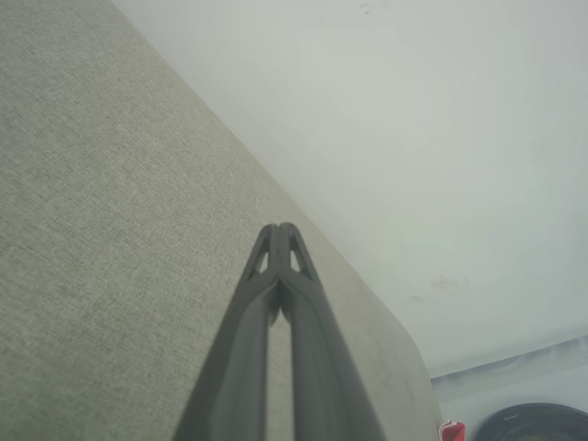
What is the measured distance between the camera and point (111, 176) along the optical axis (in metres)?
0.204

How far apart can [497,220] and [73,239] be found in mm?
816

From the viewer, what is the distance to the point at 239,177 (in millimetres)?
351

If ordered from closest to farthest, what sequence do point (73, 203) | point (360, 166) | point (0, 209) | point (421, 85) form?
1. point (0, 209)
2. point (73, 203)
3. point (421, 85)
4. point (360, 166)

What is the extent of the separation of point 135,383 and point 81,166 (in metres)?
0.135

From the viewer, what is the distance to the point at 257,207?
1.154 ft

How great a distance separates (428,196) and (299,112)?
35.1 cm

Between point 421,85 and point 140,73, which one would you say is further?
point 421,85

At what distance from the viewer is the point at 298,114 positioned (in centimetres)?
59.6

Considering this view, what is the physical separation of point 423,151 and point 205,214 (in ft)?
1.697

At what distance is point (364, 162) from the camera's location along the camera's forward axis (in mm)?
646

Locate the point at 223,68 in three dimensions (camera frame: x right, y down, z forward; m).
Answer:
(-0.134, -0.289, 0.557)

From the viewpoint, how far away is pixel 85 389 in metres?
0.141

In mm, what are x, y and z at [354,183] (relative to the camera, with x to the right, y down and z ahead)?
(136, -84, 676)

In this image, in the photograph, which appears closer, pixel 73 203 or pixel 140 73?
pixel 73 203

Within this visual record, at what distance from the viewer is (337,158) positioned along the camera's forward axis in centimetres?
64.5

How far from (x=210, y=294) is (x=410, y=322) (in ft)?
2.876

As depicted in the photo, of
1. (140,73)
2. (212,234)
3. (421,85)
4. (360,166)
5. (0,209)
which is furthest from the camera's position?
(360,166)

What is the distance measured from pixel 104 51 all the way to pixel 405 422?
528 millimetres

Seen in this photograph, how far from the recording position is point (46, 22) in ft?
0.724

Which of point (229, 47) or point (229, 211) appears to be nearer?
point (229, 211)

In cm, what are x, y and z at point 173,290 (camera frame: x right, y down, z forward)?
(-8.0, 4.6, 20.2)

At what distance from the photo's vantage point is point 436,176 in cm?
65.4
